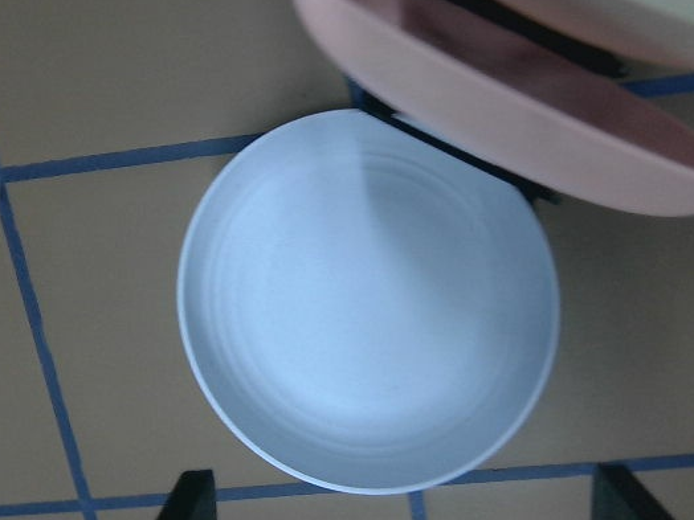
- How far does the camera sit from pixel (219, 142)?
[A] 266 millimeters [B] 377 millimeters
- [B]
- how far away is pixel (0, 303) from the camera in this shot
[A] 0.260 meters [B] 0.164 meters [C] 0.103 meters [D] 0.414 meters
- [D]
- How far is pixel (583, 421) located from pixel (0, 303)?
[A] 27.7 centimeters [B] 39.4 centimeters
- [B]
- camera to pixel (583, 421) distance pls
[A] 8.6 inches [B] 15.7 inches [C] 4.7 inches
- [B]
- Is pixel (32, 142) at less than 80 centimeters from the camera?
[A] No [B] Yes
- [B]
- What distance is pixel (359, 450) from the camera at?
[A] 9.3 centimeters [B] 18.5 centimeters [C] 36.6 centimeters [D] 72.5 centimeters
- [C]
